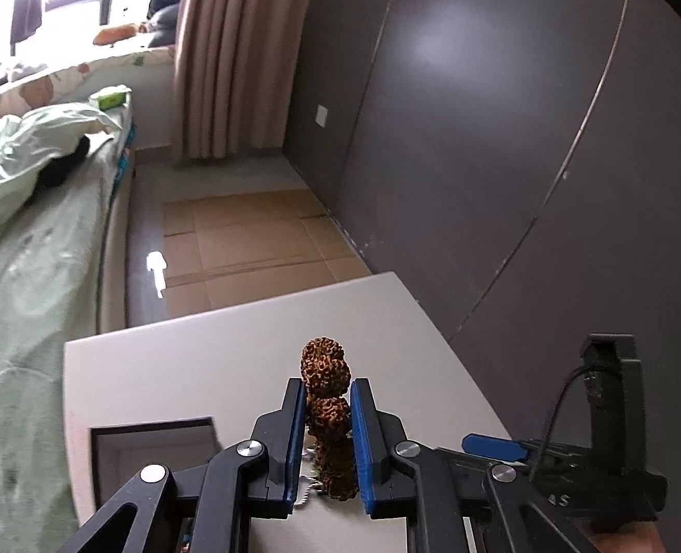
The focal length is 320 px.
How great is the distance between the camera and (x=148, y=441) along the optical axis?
0.199 meters

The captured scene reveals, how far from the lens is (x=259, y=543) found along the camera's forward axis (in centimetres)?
17.9

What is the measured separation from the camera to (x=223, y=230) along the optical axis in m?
1.130

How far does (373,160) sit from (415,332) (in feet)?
2.572

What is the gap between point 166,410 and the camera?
0.242 meters

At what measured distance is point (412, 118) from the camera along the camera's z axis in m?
0.816

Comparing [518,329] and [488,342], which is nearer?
[518,329]

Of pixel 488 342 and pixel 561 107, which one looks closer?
pixel 561 107

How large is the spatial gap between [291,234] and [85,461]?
106.5 cm

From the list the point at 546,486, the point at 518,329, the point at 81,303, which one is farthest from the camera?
the point at 518,329

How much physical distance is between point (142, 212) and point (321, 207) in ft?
2.541

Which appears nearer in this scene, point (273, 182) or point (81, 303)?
point (81, 303)

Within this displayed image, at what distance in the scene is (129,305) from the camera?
31.54 inches

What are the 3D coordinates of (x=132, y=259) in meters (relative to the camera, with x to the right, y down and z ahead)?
(-0.712, -0.073, 0.928)

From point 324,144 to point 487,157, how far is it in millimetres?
820

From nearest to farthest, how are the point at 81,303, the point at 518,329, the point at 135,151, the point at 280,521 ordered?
the point at 280,521, the point at 81,303, the point at 518,329, the point at 135,151

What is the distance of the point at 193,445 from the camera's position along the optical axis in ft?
0.719

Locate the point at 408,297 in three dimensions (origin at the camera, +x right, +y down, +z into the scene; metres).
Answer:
(0.092, 0.027, 0.419)

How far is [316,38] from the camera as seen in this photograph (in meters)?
1.158

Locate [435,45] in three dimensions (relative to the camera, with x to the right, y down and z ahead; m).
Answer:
(0.260, -0.631, 0.667)

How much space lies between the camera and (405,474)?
0.068 metres

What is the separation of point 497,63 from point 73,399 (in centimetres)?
91.8

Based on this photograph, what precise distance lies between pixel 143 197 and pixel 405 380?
1360mm
